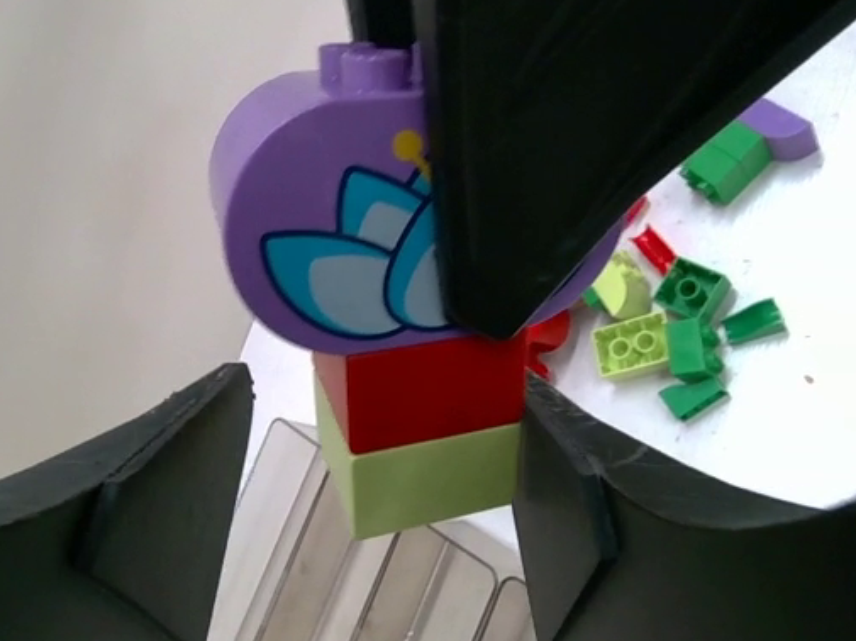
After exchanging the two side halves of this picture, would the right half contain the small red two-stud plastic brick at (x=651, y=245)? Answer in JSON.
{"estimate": "no"}
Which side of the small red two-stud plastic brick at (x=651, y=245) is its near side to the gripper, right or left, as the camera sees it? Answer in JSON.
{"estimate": "left"}
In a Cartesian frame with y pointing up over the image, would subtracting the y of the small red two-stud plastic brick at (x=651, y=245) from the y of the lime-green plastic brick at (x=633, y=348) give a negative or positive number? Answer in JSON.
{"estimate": "negative"}
